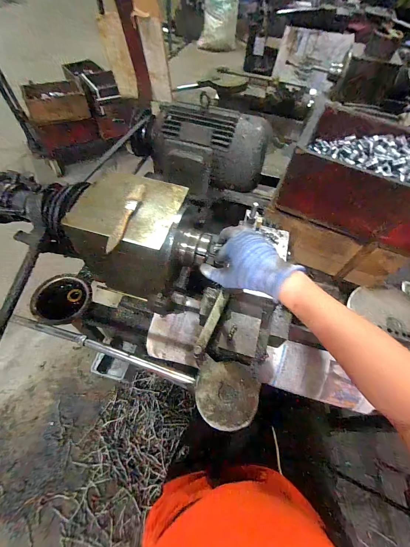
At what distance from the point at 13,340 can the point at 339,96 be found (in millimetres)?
1846

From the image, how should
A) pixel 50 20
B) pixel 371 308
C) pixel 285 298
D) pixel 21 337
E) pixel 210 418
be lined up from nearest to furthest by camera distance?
pixel 285 298
pixel 210 418
pixel 371 308
pixel 50 20
pixel 21 337

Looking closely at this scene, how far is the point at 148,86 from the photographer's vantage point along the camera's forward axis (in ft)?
2.683

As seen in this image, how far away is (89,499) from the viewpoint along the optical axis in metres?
0.959

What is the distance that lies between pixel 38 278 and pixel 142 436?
0.801m

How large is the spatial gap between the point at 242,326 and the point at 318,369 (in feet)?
0.810

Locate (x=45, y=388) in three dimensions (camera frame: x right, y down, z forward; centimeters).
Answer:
(-73.3, 52.8, 113.7)

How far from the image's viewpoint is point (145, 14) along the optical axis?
0.620 m

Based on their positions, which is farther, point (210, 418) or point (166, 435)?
point (166, 435)

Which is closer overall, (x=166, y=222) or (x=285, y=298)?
(x=285, y=298)

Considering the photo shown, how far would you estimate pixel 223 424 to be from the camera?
375 mm

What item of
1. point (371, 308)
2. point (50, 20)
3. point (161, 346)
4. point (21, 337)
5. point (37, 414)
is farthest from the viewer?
point (21, 337)

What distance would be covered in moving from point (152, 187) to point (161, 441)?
998 mm

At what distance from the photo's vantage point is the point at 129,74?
30.81 inches

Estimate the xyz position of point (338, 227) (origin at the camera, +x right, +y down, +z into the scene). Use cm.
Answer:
(33.6, -11.7, 62.2)

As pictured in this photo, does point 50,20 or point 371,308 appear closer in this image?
point 371,308

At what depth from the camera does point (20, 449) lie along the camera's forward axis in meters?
1.027

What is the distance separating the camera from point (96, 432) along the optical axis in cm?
108.2

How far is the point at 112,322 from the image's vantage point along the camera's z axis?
25.19 inches

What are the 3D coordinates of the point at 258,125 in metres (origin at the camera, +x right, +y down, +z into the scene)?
(0.137, -0.379, 0.632)

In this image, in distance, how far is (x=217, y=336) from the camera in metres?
0.456

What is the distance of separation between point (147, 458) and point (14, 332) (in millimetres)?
856

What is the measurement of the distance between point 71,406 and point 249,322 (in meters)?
1.090
